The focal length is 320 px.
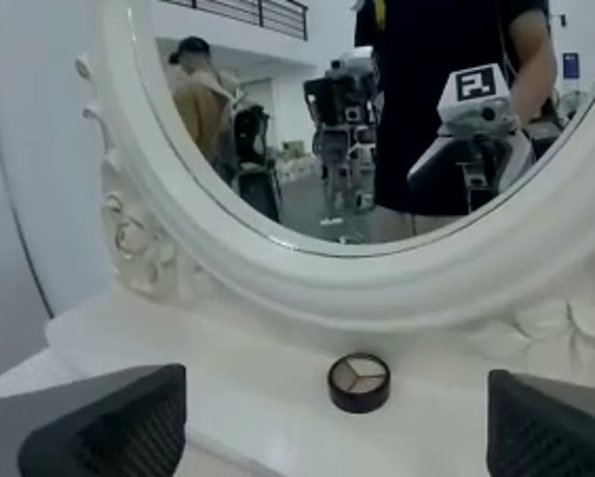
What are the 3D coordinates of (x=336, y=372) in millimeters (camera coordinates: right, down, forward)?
(31, 111, 252)

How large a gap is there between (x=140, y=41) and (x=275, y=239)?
0.918 ft

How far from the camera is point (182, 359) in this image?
12.20 inches

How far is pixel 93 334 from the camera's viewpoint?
1.188 ft

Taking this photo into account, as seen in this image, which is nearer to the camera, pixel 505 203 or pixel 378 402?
pixel 505 203

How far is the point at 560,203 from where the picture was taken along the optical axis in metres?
0.14

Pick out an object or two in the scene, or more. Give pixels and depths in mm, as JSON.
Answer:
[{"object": "compact", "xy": [357, 385], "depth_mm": 247}]

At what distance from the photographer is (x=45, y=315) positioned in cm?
110.1

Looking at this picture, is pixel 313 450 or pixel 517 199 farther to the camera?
pixel 313 450

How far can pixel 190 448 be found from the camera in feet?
1.00

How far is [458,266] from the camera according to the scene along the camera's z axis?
178 mm

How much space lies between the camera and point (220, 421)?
23.4 centimetres

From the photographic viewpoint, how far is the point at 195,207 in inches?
11.96

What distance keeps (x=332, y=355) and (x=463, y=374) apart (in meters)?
0.12

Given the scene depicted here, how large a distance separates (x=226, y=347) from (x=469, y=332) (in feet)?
0.77

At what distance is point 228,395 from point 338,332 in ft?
0.36

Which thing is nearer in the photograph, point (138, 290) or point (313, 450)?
point (313, 450)

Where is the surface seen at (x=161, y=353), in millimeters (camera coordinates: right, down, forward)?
(-145, 122, 322)
